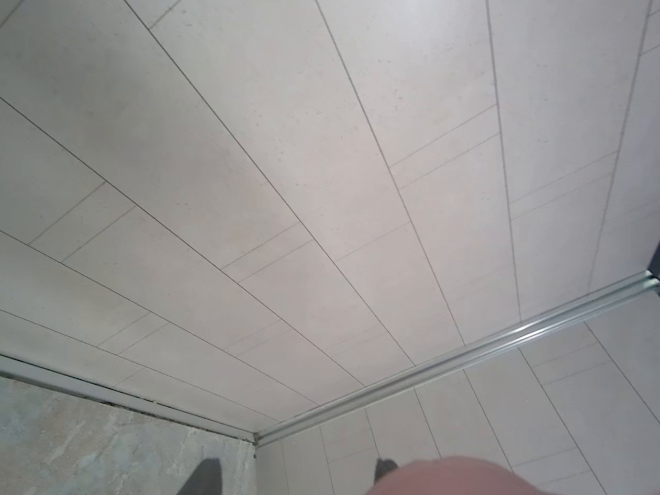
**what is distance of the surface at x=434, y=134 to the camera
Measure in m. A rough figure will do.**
I'd estimate 0.40 m.

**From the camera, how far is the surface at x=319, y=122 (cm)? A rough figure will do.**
36 cm, roughly.

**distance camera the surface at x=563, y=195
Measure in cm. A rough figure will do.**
Looks like 53 cm.

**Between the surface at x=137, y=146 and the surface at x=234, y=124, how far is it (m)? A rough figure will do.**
Best guess: 0.10 m.

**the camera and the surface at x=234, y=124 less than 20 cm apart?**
No

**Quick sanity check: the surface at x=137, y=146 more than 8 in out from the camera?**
Yes

